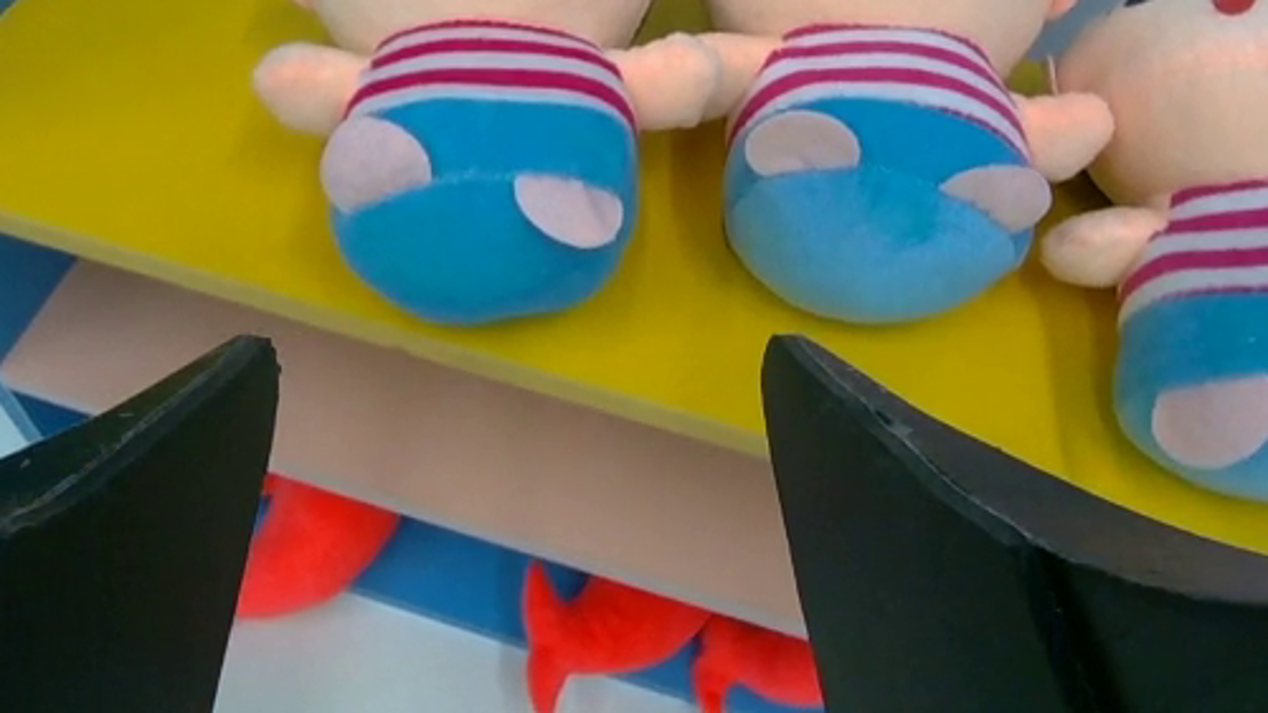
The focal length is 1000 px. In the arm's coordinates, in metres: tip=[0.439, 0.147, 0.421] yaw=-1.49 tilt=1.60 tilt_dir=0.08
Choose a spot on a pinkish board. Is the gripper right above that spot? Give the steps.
Pinkish board: pixel (490, 450)
Spot straight below the gripper: (486, 643)
Gap right in the image ≈ 0.003 m
Gap up in the image ≈ 0.120 m
Image right, in the arm's axes = (cos(yaw), sin(yaw)) = (cos(-1.49), sin(-1.49)) = (0.081, -0.997)
Image up, in the arm's axes = (-sin(yaw), cos(yaw)) = (0.997, 0.081)
Move = gap right · image right + gap up · image up = 0.003 · (0.081, -0.997) + 0.120 · (0.997, 0.081) = (0.120, 0.007) m
Target = tip + move = (0.439, 0.147) + (0.120, 0.007) = (0.559, 0.154) m
Length of the move = √(0.120² + 0.007²) = 0.120 m
Lined up (within 0.02 m)? 0.120 ≥ 0.02, so no
